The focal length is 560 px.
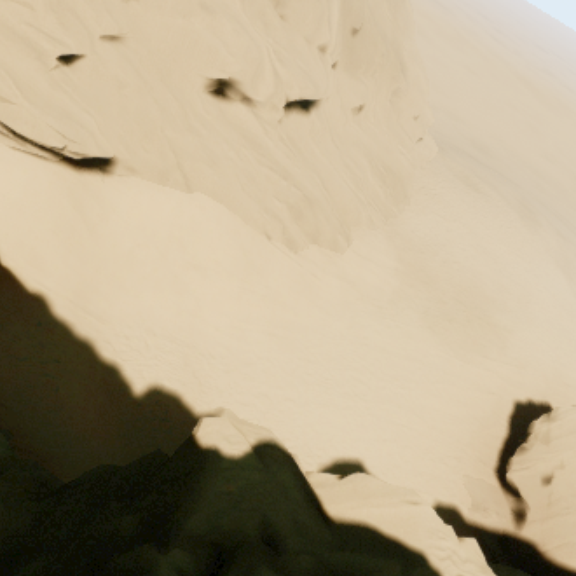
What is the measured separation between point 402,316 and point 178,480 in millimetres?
24680

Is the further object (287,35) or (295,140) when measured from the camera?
(295,140)

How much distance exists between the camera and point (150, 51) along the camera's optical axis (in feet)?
77.5

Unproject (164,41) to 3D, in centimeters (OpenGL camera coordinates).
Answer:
(-510, 961, -2387)

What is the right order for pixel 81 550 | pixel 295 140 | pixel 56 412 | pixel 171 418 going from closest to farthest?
1. pixel 81 550
2. pixel 56 412
3. pixel 171 418
4. pixel 295 140

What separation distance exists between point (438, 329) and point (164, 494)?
2658 cm

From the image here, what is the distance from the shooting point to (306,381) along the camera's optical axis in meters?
26.5

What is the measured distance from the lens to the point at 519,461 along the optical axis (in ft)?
95.8

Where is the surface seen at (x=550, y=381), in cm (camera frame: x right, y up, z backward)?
(1606, -616, -3681)

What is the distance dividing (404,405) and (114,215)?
16705 millimetres

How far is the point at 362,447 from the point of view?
25991 mm

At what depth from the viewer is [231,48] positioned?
24881mm

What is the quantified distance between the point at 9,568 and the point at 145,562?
3.24 m

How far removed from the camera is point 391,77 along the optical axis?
121ft

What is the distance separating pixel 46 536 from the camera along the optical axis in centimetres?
865

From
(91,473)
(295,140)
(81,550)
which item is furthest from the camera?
(295,140)

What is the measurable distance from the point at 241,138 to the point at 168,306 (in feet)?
28.5

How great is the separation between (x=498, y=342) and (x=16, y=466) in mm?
30022

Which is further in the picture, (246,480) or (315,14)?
(315,14)

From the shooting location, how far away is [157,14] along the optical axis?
23488 millimetres

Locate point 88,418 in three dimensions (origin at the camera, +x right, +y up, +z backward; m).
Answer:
(-7.19, -4.67, -18.81)

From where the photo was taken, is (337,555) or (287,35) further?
(287,35)

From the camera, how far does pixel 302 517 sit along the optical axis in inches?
355
